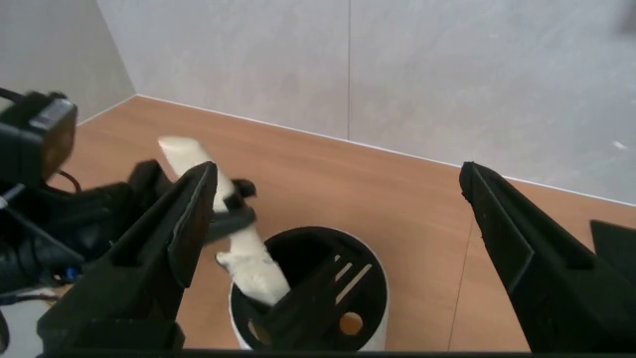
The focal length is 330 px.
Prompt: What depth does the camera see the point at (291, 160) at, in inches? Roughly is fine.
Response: 30in.

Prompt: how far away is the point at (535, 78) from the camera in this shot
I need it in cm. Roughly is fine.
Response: 51cm.

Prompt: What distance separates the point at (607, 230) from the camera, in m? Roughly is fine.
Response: 0.53m.

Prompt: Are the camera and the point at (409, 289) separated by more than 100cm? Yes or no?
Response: No.

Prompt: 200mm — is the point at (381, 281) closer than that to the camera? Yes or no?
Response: No.

